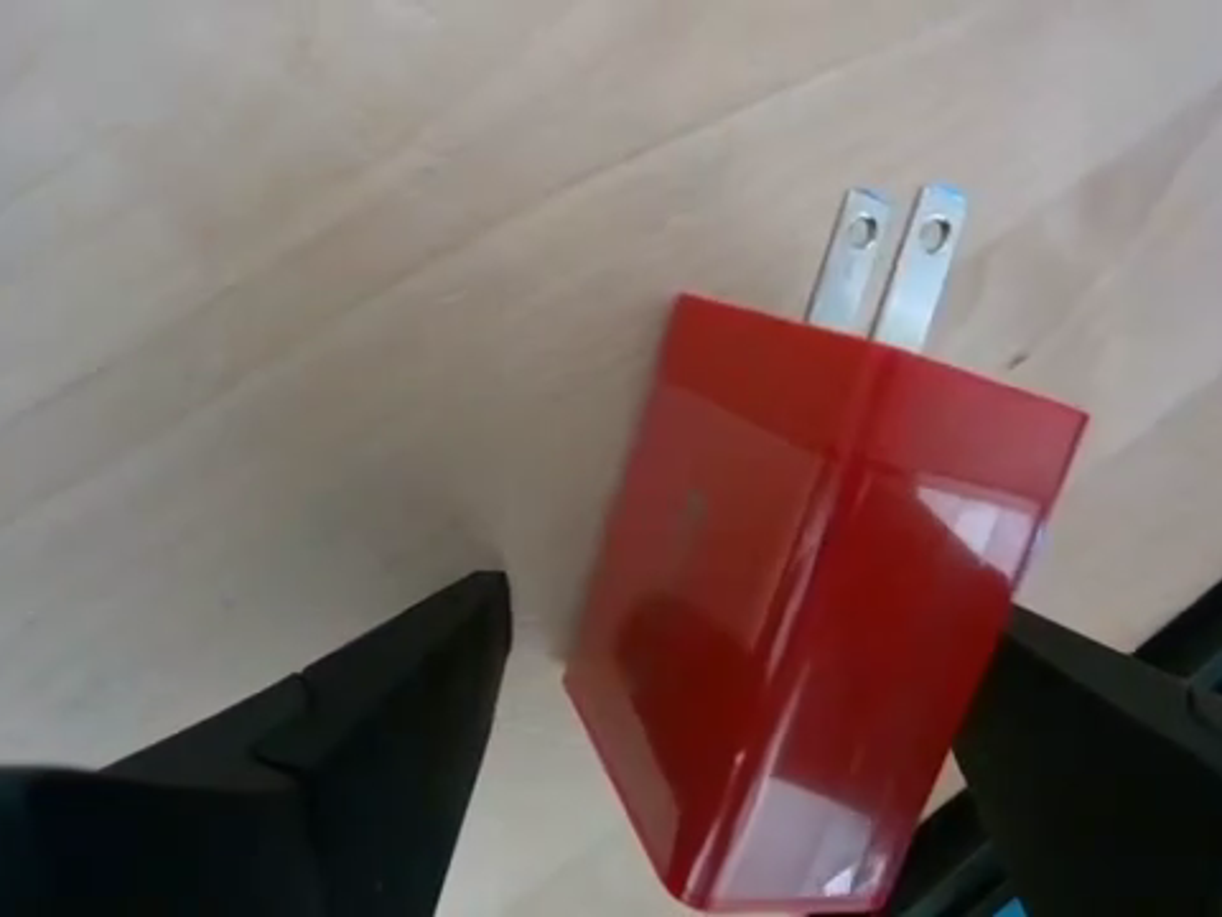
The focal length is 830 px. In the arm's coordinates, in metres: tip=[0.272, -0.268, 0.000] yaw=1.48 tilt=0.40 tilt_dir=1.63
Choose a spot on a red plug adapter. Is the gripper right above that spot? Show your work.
Red plug adapter: at (818, 599)
Where the gripper would land: (710, 610)
Offset right in the picture ≈ -0.005 m, after correcting for the viewing angle (in raw pixels, the point is right of the landing spot)
Offset up in the picture ≈ 0.017 m
Picture right, in the arm's axes = (cos(yaw), sin(yaw)) = (cos(1.48), sin(1.48)) = (0.091, 0.996)
Picture up, in the arm's axes = (-sin(yaw), cos(yaw)) = (-0.996, 0.091)
Move = offset right · picture right + offset up · picture up = -0.005 · (0.091, 0.996) + 0.017 · (-0.996, 0.091) = (-0.017, -0.003) m
Target = tip + move = (0.272, -0.268) + (-0.017, -0.003) = (0.255, -0.271) m
Distance to move = √((-0.017)² + (-0.003)²) = 0.017 m
Lined up (within 0.02 m)? 0.017 < 0.02, so yes
